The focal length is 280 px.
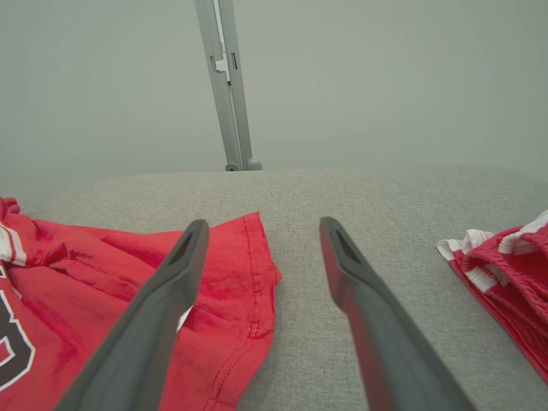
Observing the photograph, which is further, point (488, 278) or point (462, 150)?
point (462, 150)

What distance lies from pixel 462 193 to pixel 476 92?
41.6 cm

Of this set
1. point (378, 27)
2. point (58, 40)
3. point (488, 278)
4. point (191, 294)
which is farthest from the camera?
point (58, 40)

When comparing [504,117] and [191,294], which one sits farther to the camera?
[504,117]

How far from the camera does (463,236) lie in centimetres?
28.5

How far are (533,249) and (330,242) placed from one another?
221 millimetres

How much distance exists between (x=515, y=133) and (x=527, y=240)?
0.61 m

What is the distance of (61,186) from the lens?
0.45 meters

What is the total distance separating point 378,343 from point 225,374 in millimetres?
137

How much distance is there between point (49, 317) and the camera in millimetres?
207

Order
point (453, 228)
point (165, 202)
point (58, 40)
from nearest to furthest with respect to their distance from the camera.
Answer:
point (453, 228) → point (165, 202) → point (58, 40)

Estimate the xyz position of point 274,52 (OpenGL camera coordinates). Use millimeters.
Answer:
(2, 338, -616)

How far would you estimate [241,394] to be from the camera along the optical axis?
0.589ft

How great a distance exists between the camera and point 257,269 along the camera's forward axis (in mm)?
224

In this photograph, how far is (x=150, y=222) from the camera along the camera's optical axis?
0.33 m

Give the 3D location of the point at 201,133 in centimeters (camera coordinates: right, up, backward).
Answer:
(-19.2, 18.9, -72.9)

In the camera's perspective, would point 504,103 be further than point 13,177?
No

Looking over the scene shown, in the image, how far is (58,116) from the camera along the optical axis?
2.401 feet

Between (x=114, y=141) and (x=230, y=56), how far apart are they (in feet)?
1.34

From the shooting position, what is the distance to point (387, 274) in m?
0.25

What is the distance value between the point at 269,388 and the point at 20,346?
0.19m

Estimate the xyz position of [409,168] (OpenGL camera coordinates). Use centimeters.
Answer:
(19.6, 5.3, -42.1)

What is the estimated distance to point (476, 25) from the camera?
1.831ft
